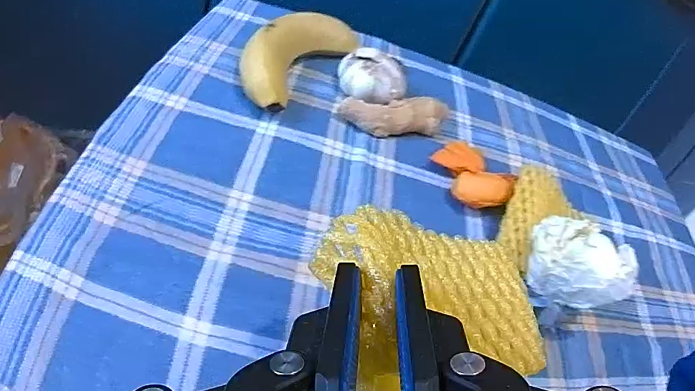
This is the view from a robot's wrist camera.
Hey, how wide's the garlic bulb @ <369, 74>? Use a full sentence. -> The physical width of the garlic bulb @ <369, 74> comes out to 5.6 centimetres.
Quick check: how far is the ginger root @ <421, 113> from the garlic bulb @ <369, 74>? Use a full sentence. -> The segment joining the ginger root @ <421, 113> and the garlic bulb @ <369, 74> has a length of 5.1 centimetres.
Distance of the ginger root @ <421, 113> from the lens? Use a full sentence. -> The camera sees the ginger root @ <421, 113> at a depth of 34.1 centimetres.
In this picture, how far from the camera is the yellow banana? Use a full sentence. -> The z-distance from the camera to the yellow banana is 34.5 centimetres.
